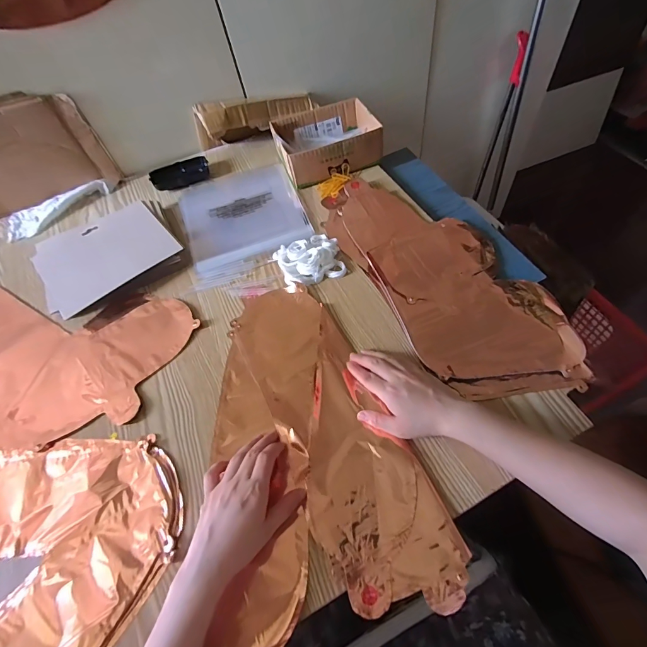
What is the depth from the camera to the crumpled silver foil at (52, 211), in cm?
67.8
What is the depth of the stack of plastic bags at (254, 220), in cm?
64.6
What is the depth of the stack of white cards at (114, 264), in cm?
58.3
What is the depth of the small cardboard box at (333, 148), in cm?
68.6
